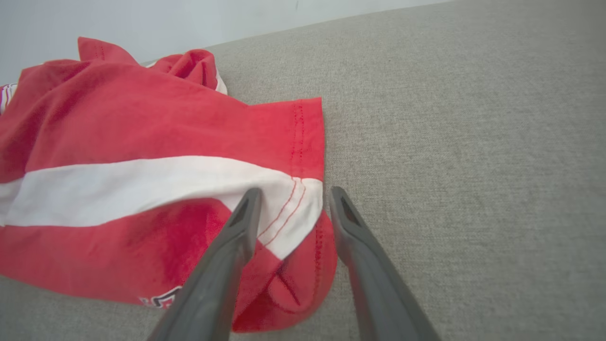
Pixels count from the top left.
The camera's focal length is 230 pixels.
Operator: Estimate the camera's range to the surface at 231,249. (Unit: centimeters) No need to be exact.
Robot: About 8 cm.
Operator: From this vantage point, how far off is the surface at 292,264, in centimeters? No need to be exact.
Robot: Estimated at 11 cm.
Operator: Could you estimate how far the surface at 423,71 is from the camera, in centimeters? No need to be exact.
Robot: Looks like 17 cm.
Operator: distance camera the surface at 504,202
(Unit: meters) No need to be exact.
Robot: It's 0.11 m away.
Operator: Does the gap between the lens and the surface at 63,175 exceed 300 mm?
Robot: no
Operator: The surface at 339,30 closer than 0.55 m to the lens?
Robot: yes
